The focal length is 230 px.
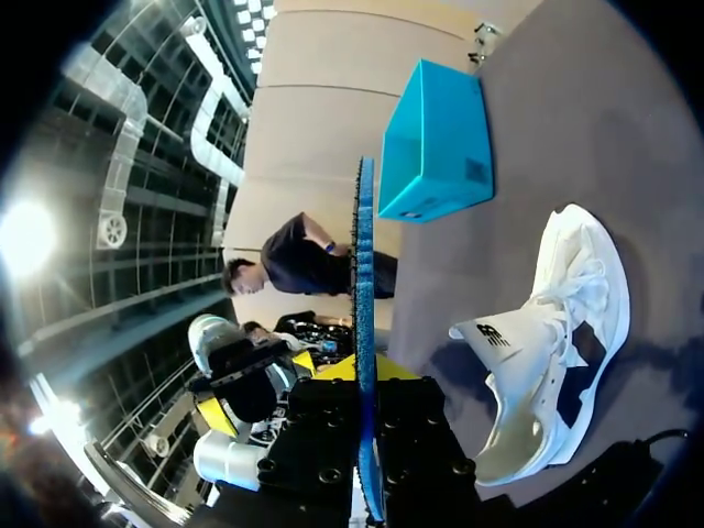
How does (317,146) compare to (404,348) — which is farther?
(317,146)

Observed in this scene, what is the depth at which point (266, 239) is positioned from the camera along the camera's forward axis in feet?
5.21

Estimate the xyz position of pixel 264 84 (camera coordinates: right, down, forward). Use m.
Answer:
(-0.865, -1.566, 1.327)

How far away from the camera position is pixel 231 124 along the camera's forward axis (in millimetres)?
4529

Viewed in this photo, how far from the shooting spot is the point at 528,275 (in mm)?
265

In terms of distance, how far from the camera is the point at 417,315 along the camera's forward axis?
67.8 cm

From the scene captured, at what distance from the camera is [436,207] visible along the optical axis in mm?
482

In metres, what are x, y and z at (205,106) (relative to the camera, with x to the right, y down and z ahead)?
(-3.765, -3.812, 3.319)

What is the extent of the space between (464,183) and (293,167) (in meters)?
1.68

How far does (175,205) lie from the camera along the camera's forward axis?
152.29 inches

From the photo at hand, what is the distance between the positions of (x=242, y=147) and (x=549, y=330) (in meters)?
7.23

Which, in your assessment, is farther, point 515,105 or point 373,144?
point 373,144

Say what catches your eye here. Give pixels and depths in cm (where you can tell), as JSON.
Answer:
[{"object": "insole", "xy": [363, 274]}, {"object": "shoe", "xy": [550, 342], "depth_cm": 12.1}]

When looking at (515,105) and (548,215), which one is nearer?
(548,215)

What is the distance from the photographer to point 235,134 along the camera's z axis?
4.86 meters

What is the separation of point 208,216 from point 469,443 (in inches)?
272.72

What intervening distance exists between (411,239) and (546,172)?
0.57m

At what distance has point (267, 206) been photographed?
1611mm
